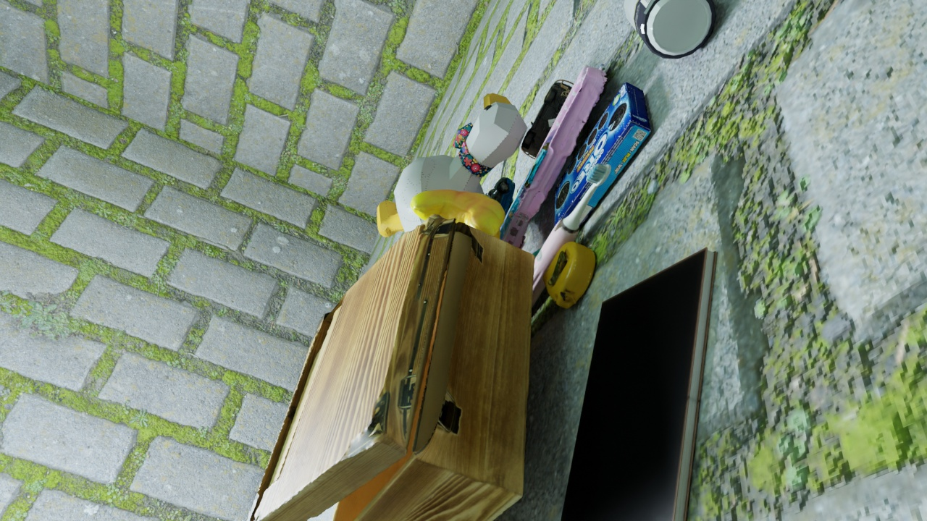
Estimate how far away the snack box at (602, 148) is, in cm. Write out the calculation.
Endpoints: (644, 96), (554, 223)
True size ≈ 16.3 cm
Size in the image = sqrt((644 - 554)^2 + (223 - 96)^2) = 156 px
Focal length ≈ 660 px
Distance from the camera = focal length * true size / size in the image = 660 * 16.3 / 156 = 69.0 cm
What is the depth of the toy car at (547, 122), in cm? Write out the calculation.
Endpoints: (564, 80), (526, 154)
True size ≈ 11.4 cm
Size in the image = sqrt((564 - 526)^2 + (154 - 80)^2) = 83 px
Distance from the camera = focal length * true size / size in the image = 660 * 11.4 / 83 = 90.7 cm
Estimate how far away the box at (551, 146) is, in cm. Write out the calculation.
Endpoints: (598, 68), (506, 241)
True size ≈ 24.2 cm
Size in the image = sqrt((598 - 506)^2 + (241 - 68)^2) = 196 px
Distance from the camera = focal length * true size / size in the image = 660 * 24.2 / 196 = 81.5 cm
